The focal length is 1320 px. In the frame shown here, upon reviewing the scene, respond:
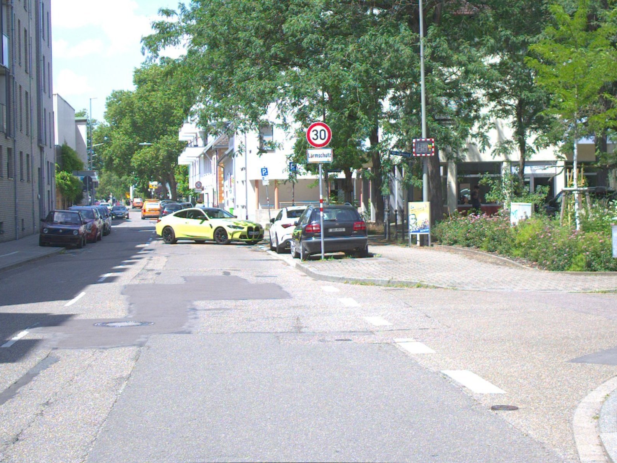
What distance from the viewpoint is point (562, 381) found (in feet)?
37.0

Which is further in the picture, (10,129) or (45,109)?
(45,109)

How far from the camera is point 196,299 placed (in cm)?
2094

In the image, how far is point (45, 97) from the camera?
2469 inches

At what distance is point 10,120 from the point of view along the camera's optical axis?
50347mm

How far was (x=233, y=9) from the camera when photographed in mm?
41008

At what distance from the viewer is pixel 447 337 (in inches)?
586

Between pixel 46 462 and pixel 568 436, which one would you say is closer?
pixel 46 462

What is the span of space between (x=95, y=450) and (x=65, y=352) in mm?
5949

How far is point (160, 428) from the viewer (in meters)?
8.91

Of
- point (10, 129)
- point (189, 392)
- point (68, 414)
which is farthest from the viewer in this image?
point (10, 129)

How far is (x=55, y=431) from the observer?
8.91 metres

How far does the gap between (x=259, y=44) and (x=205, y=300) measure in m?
24.0

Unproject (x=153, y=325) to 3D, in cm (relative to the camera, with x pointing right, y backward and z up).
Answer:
(-194, -1657, -117)

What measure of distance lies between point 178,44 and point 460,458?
43.5m

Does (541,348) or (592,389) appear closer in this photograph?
(592,389)

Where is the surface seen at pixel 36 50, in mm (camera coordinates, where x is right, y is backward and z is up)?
(-12270, -59450, 8120)

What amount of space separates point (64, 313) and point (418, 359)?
748 cm

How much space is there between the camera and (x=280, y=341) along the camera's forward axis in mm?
14707

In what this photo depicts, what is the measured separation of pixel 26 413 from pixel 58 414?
0.38 metres

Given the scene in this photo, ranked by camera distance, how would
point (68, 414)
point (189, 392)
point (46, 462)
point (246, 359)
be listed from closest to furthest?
point (46, 462)
point (68, 414)
point (189, 392)
point (246, 359)

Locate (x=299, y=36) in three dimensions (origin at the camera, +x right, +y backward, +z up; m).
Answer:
(-0.30, -41.63, 6.09)

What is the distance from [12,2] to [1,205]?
10529mm
